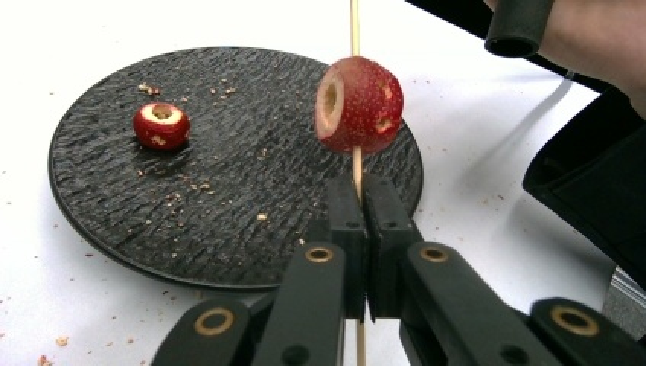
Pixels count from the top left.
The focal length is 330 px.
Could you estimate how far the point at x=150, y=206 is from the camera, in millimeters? 160
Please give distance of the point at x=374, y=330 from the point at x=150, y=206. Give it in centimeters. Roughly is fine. 12
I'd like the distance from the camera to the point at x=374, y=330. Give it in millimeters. 154
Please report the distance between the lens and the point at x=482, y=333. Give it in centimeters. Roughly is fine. 5
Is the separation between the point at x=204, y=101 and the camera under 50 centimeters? yes
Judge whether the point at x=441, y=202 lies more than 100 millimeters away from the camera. yes
